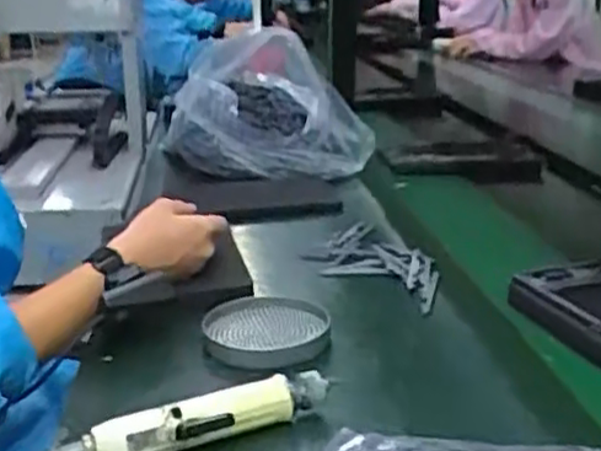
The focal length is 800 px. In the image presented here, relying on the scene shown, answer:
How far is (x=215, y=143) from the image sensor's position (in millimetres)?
1259

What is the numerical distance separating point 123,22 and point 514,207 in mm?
808

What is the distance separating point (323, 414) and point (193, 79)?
705mm

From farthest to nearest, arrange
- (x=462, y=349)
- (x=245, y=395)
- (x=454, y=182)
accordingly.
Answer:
(x=454, y=182)
(x=462, y=349)
(x=245, y=395)

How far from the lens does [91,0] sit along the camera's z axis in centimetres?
152.9

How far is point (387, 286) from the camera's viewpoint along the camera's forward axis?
85.3 cm

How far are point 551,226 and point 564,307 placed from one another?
43.6 centimetres

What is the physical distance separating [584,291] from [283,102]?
702 mm

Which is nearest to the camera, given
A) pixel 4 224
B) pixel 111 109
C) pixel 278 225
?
pixel 4 224

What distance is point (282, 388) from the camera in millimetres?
579

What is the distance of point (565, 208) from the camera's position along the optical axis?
114.4cm

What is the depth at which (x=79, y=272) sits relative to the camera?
742mm

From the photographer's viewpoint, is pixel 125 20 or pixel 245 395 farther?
pixel 125 20

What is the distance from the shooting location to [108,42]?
164.6 centimetres

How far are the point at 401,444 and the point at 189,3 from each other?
2149 millimetres

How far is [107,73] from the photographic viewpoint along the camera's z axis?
5.598 ft

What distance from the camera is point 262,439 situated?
1.957 feet

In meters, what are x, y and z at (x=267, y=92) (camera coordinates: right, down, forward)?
(-0.058, -0.231, 1.396)

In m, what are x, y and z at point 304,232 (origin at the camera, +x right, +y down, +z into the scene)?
(0.005, 0.010, 1.034)

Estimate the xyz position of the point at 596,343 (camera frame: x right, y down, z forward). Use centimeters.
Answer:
(25.1, 10.0, 68.9)

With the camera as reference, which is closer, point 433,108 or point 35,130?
point 35,130

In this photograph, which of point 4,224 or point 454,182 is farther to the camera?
point 454,182

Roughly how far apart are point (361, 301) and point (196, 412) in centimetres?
31.7
